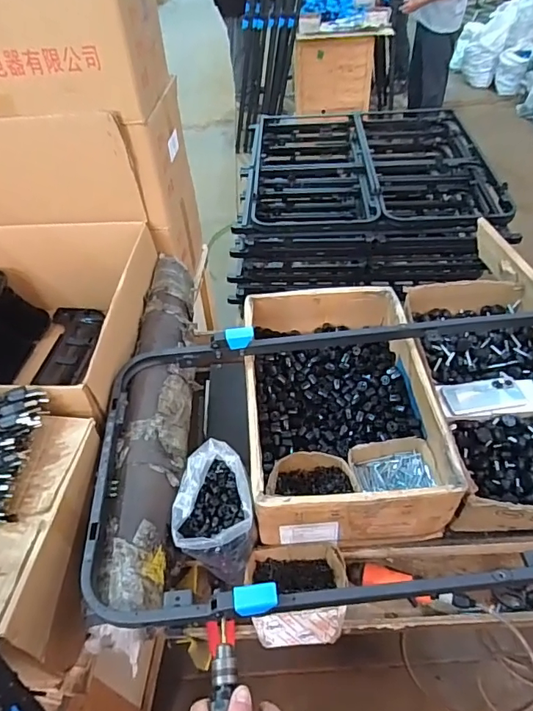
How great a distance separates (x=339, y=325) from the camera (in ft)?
3.848

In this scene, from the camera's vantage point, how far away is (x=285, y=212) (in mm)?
2345

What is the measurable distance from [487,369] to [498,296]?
212mm

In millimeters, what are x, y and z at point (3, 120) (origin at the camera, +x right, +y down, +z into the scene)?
(-559, -498, 1022)

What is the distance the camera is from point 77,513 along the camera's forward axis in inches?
29.60

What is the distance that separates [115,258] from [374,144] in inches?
76.73

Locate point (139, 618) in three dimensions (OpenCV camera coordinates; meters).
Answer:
(-0.168, 0.349, 0.640)

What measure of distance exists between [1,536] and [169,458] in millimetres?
268

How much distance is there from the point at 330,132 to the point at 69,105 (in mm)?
1913

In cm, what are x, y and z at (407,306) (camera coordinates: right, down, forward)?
(33.8, -11.7, 115.6)

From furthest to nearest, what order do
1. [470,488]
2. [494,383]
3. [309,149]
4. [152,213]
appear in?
[309,149]
[152,213]
[494,383]
[470,488]

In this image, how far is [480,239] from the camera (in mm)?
1323

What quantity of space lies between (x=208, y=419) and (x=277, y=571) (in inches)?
16.42

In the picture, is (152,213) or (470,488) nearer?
(470,488)

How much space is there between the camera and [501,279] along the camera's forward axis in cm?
123.8

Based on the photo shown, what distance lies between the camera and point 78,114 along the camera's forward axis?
1.015 m

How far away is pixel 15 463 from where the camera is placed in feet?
2.384

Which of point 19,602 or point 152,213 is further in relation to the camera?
point 152,213

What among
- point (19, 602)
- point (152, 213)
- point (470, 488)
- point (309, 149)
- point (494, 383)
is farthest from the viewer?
point (309, 149)

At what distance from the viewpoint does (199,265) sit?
1548mm

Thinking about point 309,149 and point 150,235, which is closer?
point 150,235

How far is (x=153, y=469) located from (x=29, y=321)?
727 millimetres

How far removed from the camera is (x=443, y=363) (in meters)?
1.107
